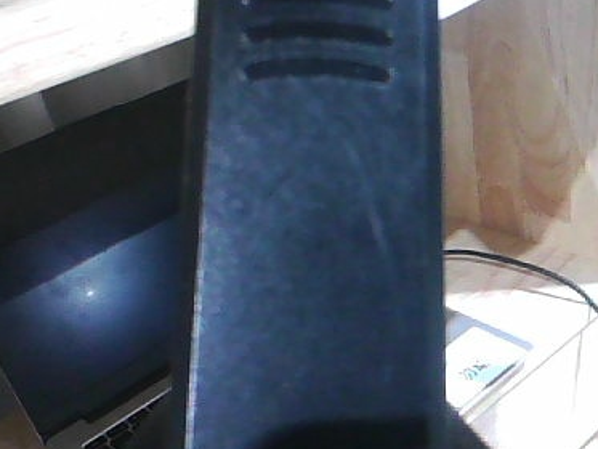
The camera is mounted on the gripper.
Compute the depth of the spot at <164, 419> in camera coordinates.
around 0.090 m
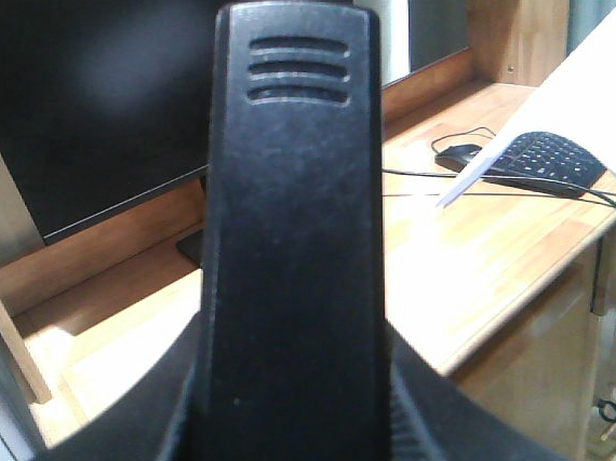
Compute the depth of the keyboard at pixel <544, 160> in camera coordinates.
around 0.853 m
